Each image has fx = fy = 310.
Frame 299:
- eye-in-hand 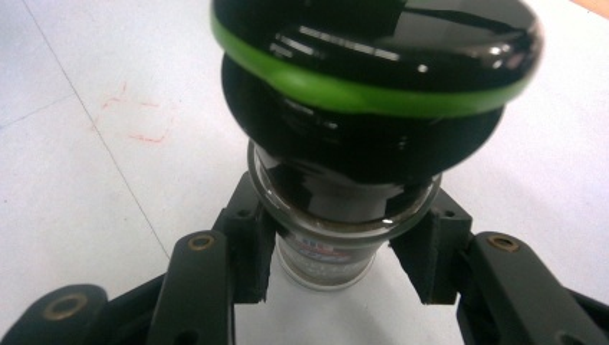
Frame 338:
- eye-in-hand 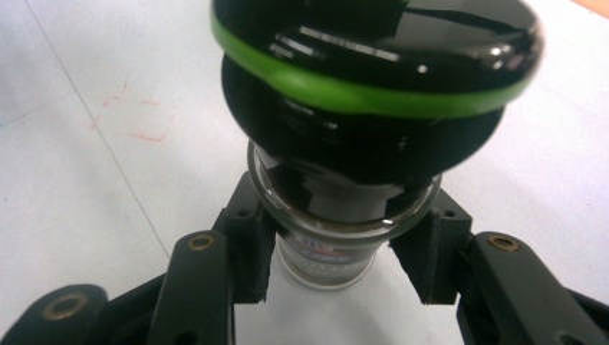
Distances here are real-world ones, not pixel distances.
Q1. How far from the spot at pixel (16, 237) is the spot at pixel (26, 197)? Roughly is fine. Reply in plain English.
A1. The distance is about 2 cm.

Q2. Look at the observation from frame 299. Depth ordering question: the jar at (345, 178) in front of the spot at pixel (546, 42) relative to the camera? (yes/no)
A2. Yes.

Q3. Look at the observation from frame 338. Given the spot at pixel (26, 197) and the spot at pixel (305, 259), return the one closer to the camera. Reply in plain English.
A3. It looks like the spot at pixel (305, 259) is nearer.

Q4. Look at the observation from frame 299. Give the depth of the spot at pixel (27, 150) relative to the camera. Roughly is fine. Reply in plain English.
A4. The spot at pixel (27, 150) sits about 16 cm away.

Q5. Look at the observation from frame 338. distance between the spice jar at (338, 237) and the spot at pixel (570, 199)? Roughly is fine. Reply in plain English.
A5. Just about 14 cm.

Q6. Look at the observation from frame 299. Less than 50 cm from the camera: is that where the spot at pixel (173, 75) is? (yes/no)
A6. Yes.

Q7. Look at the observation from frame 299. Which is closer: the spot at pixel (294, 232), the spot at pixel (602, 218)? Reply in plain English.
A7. The spot at pixel (294, 232) is closest.

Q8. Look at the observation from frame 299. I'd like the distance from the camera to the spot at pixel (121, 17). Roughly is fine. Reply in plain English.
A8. 21 cm.

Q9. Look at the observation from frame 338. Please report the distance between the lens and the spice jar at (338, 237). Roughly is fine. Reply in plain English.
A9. It's about 7 cm away.

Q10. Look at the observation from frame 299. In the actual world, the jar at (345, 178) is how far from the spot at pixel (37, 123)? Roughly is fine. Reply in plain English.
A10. About 20 cm apart.

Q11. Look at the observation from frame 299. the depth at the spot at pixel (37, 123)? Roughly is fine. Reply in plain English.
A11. The camera is 17 cm from the spot at pixel (37, 123).

